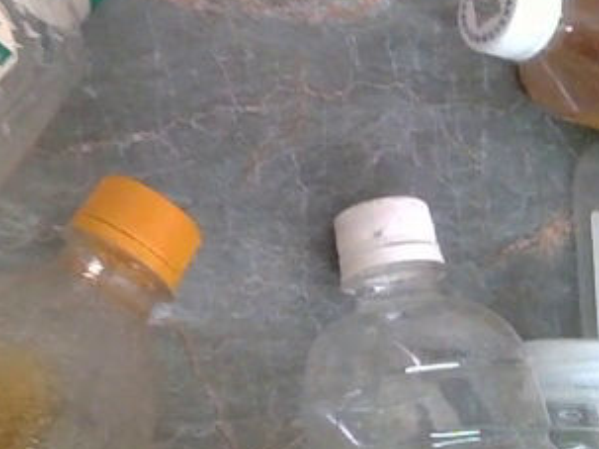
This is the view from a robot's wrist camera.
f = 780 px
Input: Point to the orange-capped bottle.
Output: [8, 434]
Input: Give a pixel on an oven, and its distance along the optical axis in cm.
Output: not in the image
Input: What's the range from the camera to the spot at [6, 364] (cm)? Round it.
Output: 16
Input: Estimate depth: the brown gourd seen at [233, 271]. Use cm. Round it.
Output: not visible
